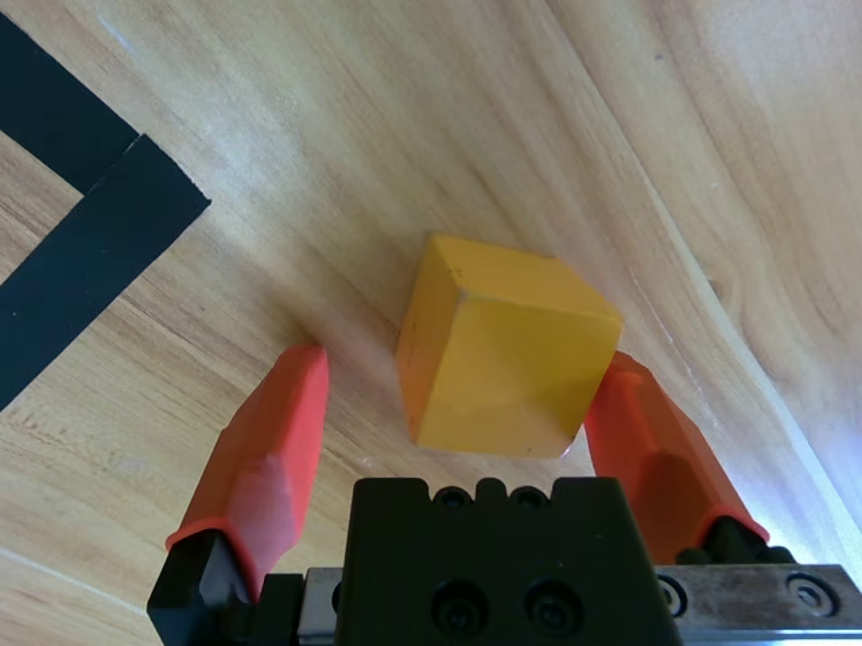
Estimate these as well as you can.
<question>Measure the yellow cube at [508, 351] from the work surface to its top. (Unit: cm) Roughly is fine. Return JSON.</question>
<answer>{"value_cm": 4}</answer>
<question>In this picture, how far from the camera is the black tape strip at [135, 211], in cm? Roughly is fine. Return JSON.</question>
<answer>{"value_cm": 12}</answer>
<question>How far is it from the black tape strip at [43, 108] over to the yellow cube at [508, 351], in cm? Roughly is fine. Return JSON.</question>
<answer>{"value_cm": 11}</answer>
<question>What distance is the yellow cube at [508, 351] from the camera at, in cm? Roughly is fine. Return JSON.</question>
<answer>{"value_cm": 11}</answer>
